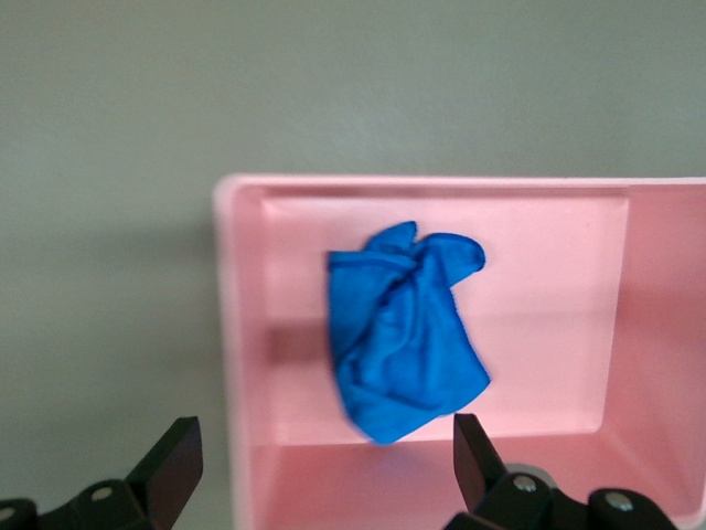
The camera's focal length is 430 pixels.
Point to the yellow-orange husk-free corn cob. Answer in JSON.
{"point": null}
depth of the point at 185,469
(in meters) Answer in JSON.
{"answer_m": 0.14}
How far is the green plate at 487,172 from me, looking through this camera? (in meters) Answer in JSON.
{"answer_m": null}
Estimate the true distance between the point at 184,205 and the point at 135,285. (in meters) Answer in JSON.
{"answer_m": 0.08}
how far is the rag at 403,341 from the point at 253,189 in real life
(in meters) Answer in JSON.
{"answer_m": 0.16}
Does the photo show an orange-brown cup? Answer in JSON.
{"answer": false}
